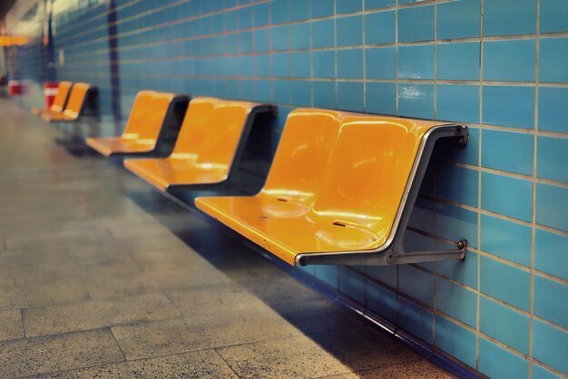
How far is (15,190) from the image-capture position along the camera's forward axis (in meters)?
6.50

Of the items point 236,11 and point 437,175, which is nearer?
point 437,175

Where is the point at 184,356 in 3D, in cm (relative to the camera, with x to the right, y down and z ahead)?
(-35, 60, 272)

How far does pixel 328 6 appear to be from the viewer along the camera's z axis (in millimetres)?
3385

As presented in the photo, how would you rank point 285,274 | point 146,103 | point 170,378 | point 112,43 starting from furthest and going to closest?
point 112,43, point 146,103, point 285,274, point 170,378

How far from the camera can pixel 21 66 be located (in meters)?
23.4

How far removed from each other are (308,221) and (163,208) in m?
3.04

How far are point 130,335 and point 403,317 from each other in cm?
106

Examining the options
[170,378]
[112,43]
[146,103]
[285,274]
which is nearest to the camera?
[170,378]

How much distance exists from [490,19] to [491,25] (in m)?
0.02

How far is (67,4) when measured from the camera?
36.8 feet

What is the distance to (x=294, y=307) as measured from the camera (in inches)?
130

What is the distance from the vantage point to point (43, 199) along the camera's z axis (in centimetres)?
608

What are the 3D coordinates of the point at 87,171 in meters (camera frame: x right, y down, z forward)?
(-1.97, -0.18, 7.67)

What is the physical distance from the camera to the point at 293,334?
296cm

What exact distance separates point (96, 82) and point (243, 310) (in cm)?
678

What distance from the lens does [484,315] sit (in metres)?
2.44

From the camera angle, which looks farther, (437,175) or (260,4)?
(260,4)

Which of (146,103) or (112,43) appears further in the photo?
(112,43)

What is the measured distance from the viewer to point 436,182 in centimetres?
267

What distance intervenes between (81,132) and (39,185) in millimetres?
3886

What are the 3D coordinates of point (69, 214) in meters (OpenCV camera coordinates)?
(-1.53, 0.18, 5.43)

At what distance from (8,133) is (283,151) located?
380 inches
